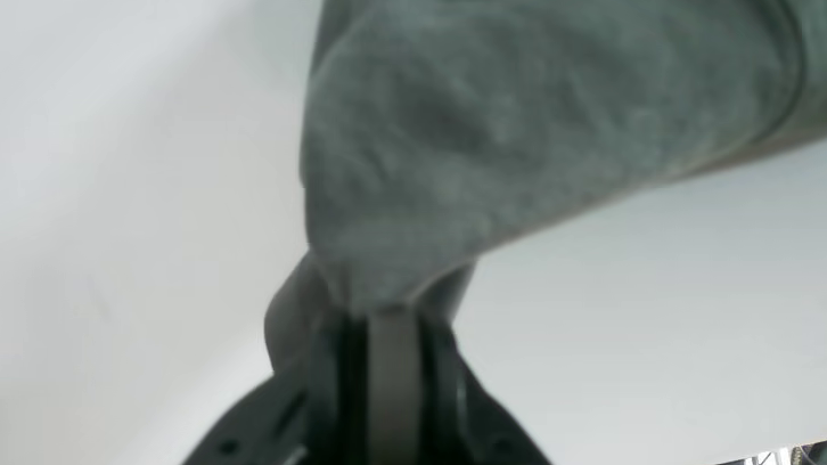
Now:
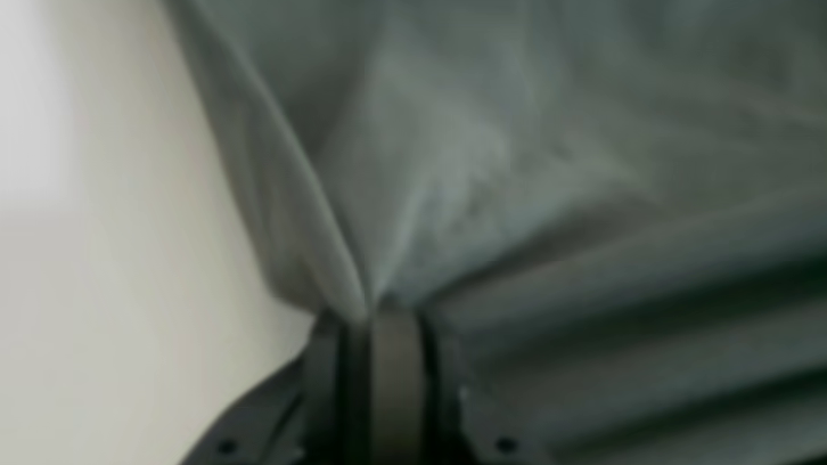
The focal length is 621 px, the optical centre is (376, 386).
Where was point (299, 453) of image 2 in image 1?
on the gripper
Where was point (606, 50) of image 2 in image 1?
out of view
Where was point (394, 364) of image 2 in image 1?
moved
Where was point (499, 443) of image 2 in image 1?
on the gripper
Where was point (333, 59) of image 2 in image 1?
out of view
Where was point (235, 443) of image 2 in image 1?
on the gripper
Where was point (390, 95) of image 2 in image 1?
out of view
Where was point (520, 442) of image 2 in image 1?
on the gripper
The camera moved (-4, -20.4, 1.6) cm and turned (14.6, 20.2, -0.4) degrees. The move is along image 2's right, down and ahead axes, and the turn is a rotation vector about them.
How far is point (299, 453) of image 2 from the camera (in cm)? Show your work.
In image 1: it moves with the camera, so can't triangulate
Depth: about 8.8 cm
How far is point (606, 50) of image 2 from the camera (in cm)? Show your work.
In image 1: out of view, so can't triangulate
Depth: about 16.2 cm
